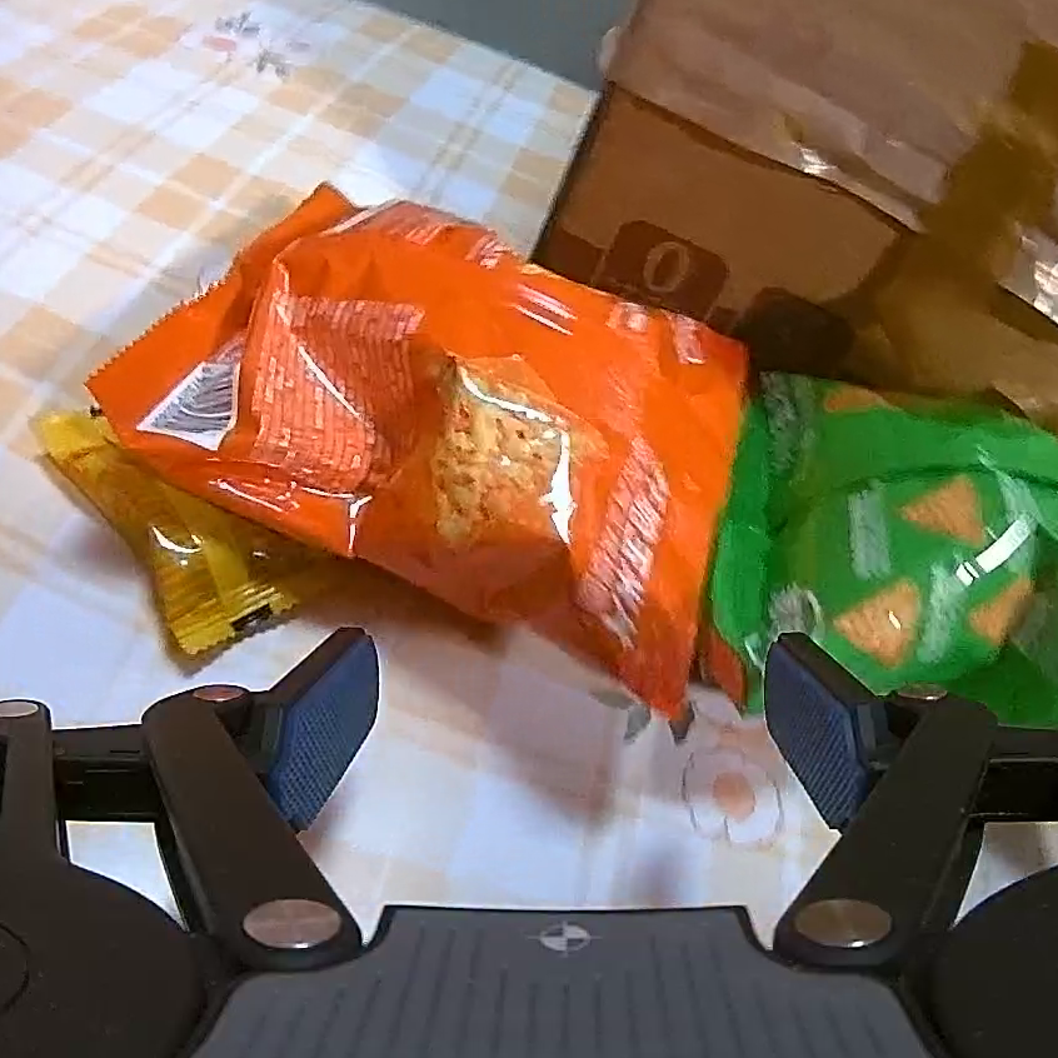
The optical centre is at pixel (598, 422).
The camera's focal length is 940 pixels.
> Where in 3D space is the yellow packet, relative to the camera? Use the camera axes x right, y down, z forward and give the answer in cm.
(-7.2, 3.1, 18.6)
